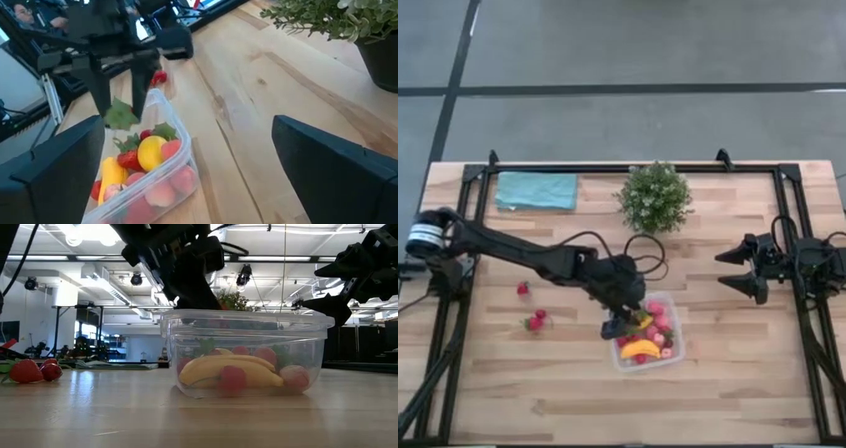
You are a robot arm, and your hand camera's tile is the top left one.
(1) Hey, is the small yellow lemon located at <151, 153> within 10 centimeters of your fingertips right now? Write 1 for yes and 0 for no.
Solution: 0
